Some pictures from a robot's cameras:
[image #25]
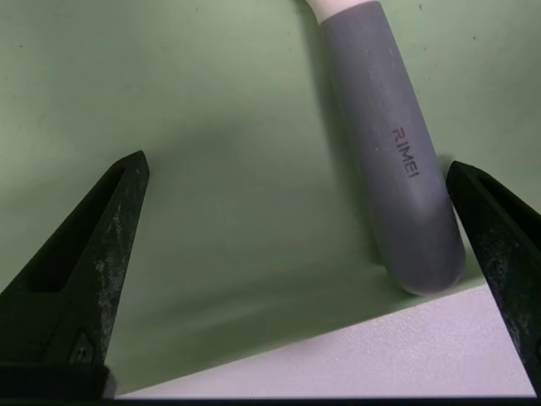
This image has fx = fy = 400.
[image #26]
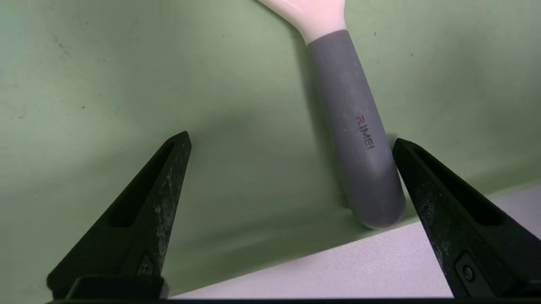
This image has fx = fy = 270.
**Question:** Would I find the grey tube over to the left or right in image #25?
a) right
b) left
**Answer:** a

